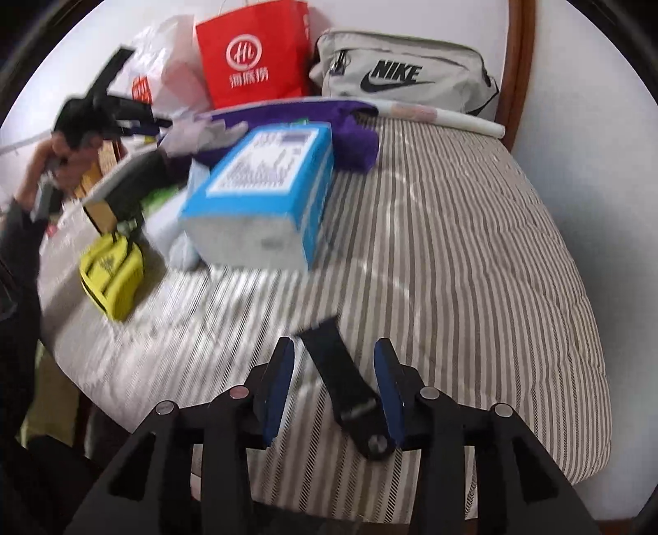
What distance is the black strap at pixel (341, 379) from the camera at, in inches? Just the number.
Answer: 5.5
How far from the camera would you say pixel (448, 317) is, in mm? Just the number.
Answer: 164
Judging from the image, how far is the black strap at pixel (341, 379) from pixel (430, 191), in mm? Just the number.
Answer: 212
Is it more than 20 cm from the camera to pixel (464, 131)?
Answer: Yes
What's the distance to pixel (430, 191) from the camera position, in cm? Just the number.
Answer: 24.9
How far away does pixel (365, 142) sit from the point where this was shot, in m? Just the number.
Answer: 0.244
